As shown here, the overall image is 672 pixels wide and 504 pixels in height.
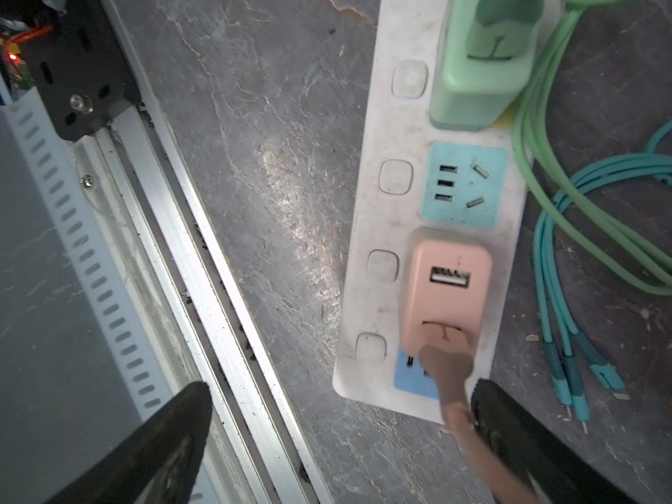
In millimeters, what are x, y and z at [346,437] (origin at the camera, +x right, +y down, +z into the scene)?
(8, 117, 195)

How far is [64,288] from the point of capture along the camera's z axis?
235 millimetres

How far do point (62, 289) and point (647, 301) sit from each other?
396mm

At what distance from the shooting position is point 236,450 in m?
0.220

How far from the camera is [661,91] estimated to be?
0.130m

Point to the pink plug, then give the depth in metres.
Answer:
(446, 284), 0.096 metres

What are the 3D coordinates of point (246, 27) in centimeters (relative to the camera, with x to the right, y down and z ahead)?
(-5.5, -13.2, 17.3)

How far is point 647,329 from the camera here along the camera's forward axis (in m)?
0.146

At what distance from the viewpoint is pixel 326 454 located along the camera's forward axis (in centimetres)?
20.1

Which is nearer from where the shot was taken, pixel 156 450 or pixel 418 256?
pixel 156 450

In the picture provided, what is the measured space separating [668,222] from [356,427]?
205 millimetres

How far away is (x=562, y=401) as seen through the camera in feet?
0.503

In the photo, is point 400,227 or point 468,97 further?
point 400,227

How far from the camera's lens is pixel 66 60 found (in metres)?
0.196

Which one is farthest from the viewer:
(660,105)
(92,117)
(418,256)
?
(92,117)

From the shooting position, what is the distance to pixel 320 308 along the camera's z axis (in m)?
0.188

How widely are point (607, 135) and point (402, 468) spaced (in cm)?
21.7

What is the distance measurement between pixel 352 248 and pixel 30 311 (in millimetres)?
290
